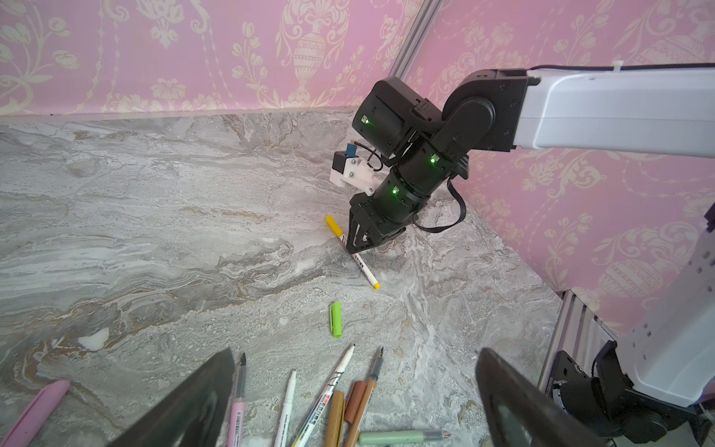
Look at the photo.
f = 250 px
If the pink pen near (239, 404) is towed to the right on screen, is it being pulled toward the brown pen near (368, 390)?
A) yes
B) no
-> A
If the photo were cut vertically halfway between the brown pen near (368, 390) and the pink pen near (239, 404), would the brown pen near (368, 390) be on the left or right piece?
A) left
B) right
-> B
